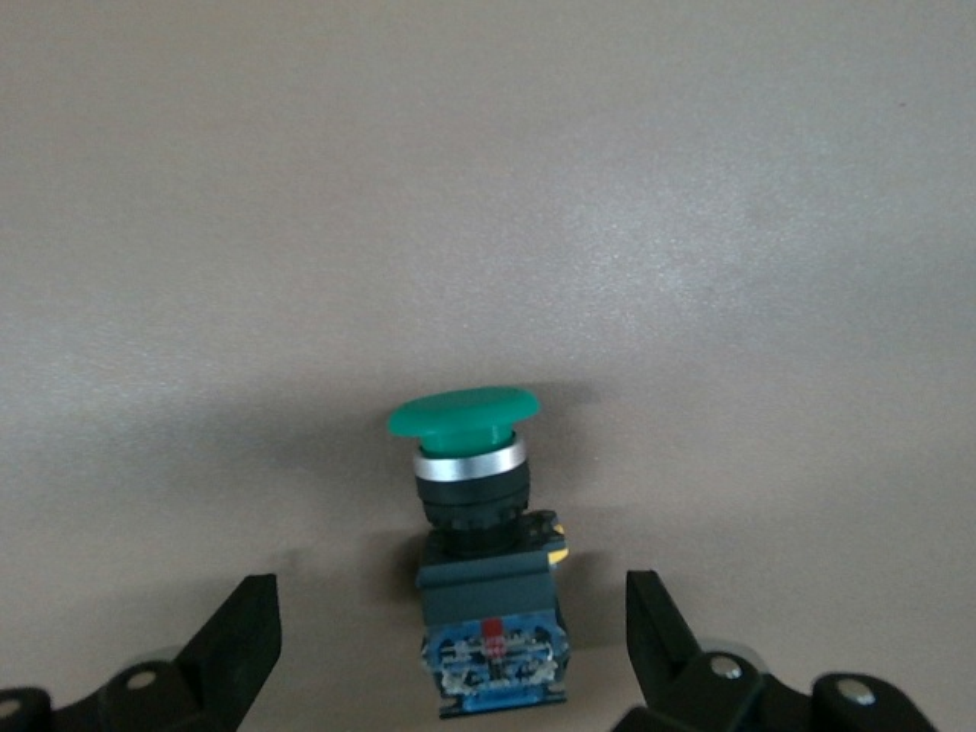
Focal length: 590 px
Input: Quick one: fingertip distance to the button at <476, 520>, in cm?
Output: 3.5
